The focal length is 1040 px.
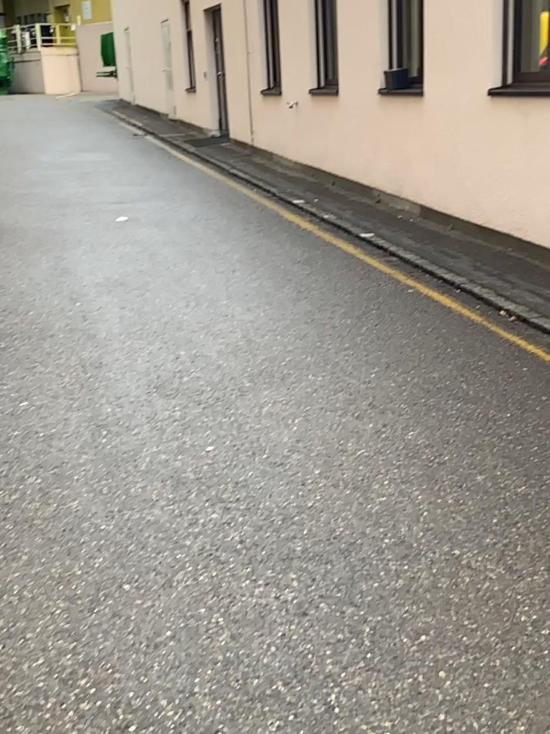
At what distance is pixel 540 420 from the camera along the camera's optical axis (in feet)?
14.7

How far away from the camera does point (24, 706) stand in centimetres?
257

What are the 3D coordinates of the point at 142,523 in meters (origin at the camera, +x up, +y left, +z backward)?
(-0.54, 0.45, -3.59)

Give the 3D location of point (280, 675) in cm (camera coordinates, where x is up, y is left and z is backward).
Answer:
(-80, -1, -268)

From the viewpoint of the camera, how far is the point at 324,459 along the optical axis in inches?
162

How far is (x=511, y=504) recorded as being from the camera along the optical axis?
3.69 m

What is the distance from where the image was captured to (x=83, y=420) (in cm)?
455

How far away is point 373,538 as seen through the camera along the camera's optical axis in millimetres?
3460

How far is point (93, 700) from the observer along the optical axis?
2.59 metres

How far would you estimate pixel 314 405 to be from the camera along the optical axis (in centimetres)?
471

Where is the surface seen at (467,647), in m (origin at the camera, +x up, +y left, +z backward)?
(-0.75, -0.52, -2.79)

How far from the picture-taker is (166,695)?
2611 millimetres
